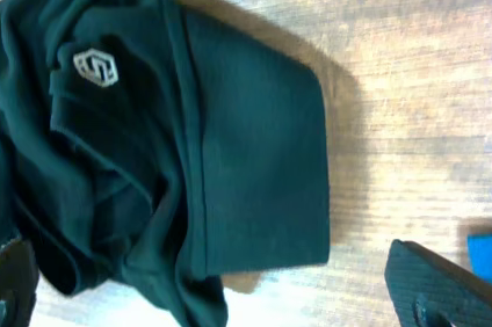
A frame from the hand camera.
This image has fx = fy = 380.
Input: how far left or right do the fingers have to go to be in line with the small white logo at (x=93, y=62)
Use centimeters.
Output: left by 5.6 centimeters
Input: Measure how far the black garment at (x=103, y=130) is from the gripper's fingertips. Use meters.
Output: 0.086 meters
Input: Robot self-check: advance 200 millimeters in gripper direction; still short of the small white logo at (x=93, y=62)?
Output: no
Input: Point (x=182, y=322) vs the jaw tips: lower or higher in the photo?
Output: lower
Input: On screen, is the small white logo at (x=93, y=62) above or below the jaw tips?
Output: above
